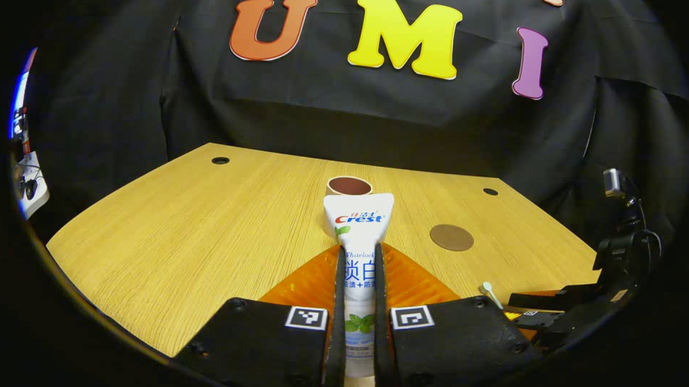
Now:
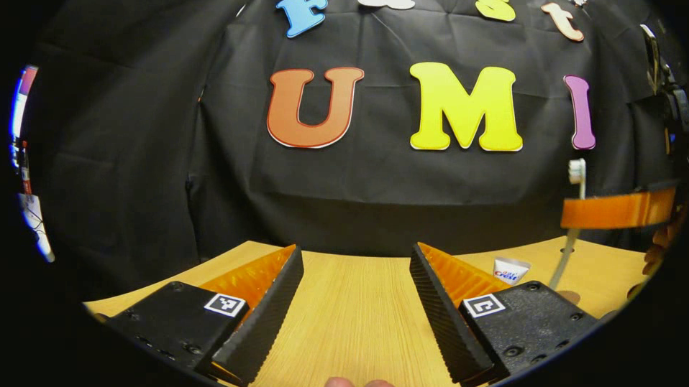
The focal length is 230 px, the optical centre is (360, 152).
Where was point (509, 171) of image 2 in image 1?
[438, 96]
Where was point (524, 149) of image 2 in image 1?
[457, 80]
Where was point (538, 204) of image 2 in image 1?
[466, 135]
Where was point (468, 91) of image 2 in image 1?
[410, 22]
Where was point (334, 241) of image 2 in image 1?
[276, 141]
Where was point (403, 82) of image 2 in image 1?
[350, 9]
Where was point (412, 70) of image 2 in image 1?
[360, 0]
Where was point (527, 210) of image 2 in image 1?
[453, 136]
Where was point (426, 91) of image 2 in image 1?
[369, 18]
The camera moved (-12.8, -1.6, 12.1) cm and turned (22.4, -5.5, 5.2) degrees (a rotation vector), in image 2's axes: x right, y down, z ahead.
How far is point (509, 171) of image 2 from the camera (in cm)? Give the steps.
Match in image 1: (438, 96)
Lens distortion: too large to triangulate
Depth ≈ 56.3 cm
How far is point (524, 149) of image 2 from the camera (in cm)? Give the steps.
Match in image 1: (457, 80)
Lens distortion: too large to triangulate
Depth ≈ 56.3 cm
